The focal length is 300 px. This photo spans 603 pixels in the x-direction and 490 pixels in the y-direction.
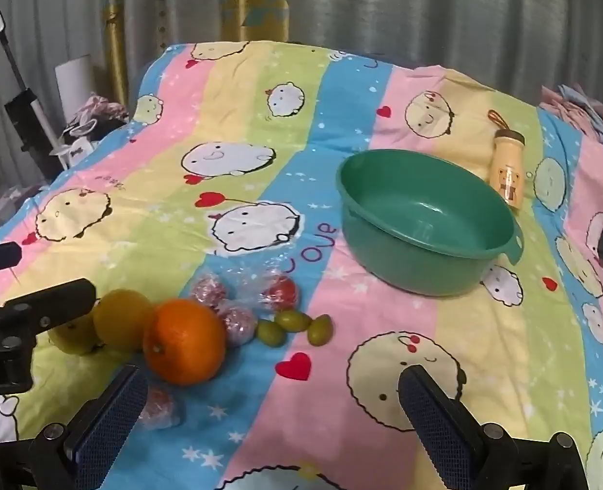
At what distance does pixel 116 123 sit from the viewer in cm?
68.1

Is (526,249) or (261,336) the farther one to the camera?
(526,249)

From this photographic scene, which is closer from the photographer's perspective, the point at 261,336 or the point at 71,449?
the point at 71,449

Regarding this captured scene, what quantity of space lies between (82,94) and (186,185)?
3.137 ft

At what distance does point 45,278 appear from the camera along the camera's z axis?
0.874 feet

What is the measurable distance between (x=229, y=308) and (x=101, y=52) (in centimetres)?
134.8

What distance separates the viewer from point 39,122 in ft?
2.876

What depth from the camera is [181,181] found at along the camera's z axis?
0.431 meters

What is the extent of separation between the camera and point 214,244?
1.063ft

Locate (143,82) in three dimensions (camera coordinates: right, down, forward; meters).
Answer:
(-0.364, -0.408, 0.572)

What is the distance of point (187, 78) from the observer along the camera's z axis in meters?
0.563

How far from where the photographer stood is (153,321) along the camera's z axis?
182 millimetres

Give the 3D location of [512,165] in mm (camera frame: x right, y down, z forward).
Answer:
(364, -147, 410)

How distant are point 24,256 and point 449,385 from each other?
1.745ft

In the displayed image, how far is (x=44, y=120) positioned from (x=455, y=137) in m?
1.541

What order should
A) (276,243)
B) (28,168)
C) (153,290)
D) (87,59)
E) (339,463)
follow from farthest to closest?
(28,168) → (87,59) → (276,243) → (153,290) → (339,463)

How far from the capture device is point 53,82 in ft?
2.986

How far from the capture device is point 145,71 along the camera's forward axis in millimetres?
572

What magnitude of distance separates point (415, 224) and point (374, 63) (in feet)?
1.199

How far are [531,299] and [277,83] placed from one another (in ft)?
1.844

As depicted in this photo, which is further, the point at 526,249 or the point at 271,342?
the point at 526,249

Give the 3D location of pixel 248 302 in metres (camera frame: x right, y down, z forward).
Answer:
(-0.044, 0.048, 0.243)

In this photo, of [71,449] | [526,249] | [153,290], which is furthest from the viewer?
[526,249]
